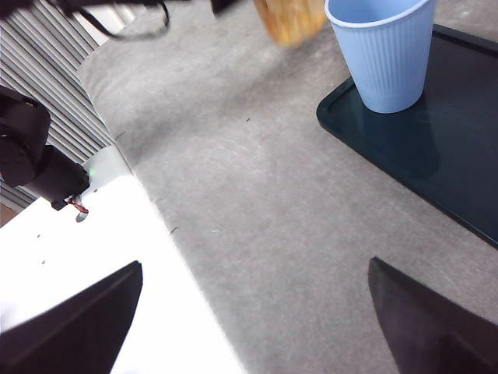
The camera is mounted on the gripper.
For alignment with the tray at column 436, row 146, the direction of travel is right.
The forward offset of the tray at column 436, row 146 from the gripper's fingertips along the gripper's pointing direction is 18.9 cm.
